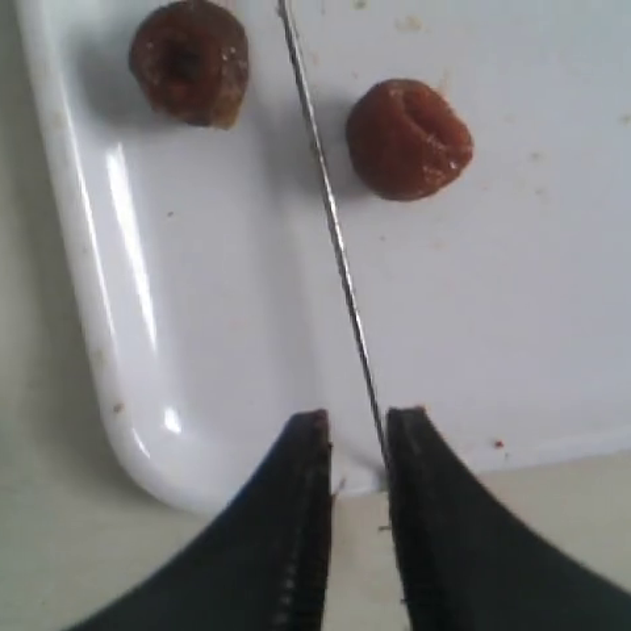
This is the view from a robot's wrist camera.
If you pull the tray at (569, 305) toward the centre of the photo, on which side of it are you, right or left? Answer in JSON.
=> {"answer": "left"}
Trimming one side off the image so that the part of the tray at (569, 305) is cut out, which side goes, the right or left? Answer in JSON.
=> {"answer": "right"}
